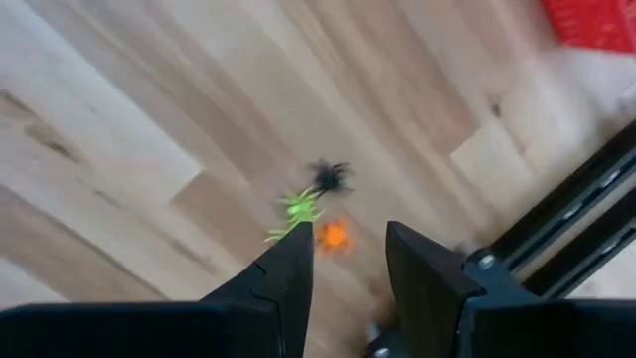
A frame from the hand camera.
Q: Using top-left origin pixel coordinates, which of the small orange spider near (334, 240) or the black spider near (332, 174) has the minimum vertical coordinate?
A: the black spider
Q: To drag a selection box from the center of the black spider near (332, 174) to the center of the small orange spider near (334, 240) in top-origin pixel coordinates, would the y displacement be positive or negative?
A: positive
